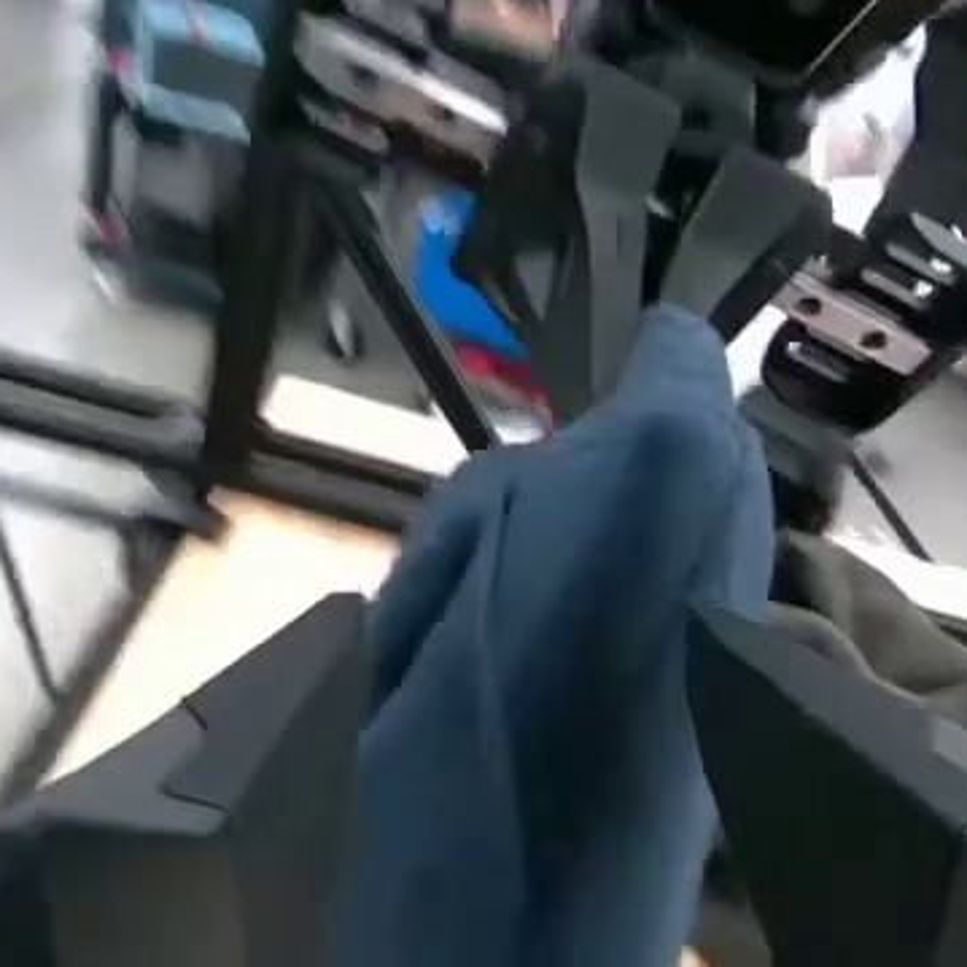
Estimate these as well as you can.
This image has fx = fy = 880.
camera range to the navy cloth at column 580, row 591 (cm) = 11
